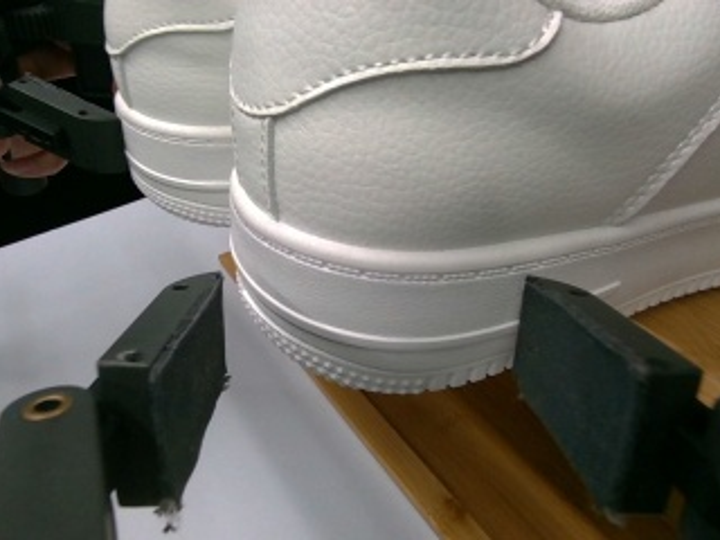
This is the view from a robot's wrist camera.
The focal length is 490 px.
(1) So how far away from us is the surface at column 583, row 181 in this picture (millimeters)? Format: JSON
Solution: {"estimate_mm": 114}
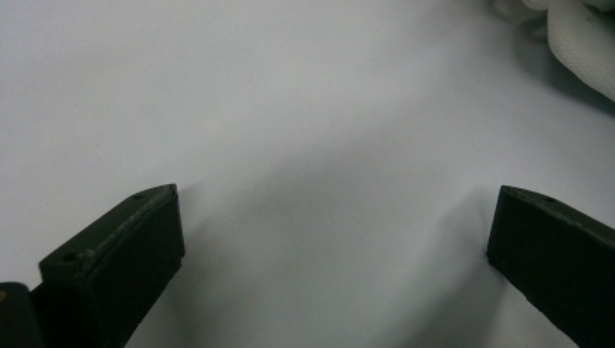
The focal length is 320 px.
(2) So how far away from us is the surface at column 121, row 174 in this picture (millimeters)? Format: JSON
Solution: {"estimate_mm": 114}
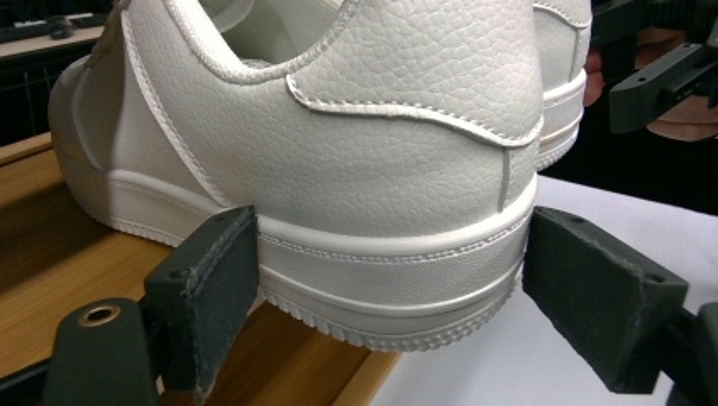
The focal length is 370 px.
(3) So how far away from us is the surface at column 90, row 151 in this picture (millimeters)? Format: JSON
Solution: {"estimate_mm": 139}
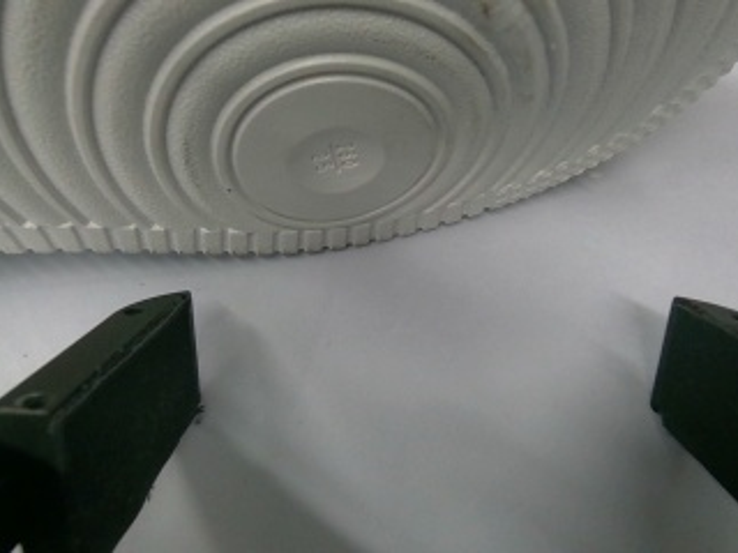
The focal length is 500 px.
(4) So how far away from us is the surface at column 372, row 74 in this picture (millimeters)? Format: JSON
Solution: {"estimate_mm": 63}
